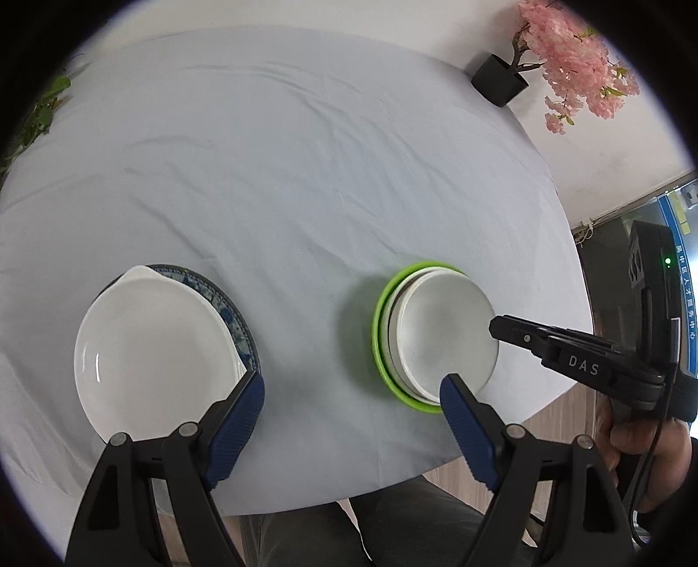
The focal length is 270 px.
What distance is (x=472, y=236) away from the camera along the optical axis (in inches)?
12.46

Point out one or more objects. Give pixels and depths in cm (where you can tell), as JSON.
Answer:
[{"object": "green bowl", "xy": [375, 336], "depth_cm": 21.8}, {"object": "black pot", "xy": [500, 80]}, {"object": "blue patterned plate", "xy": [237, 315], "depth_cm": 19.8}, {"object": "pale cloth", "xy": [305, 174], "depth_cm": 26.0}, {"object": "white plate", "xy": [152, 349], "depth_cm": 18.2}]

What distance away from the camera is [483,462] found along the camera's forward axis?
68mm

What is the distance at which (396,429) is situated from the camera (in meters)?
0.235

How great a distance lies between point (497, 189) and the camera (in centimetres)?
36.4

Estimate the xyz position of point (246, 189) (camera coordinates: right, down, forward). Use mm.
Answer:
(-103, -109, 236)

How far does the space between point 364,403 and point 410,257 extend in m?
0.154

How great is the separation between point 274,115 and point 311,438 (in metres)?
0.357

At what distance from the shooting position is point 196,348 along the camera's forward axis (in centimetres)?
19.4

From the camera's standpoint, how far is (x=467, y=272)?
300 mm

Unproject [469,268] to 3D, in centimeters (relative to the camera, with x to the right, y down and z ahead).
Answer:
(14.5, -3.7, 30.2)

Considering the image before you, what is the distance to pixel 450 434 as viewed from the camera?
0.252 meters

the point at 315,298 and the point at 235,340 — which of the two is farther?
the point at 315,298

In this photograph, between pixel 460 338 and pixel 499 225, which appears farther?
pixel 499 225

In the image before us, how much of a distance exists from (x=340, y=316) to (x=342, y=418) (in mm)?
92

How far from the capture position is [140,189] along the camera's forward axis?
200 mm

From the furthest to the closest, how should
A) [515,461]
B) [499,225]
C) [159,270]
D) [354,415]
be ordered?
[499,225] → [354,415] → [159,270] → [515,461]

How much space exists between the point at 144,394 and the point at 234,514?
0.137 m
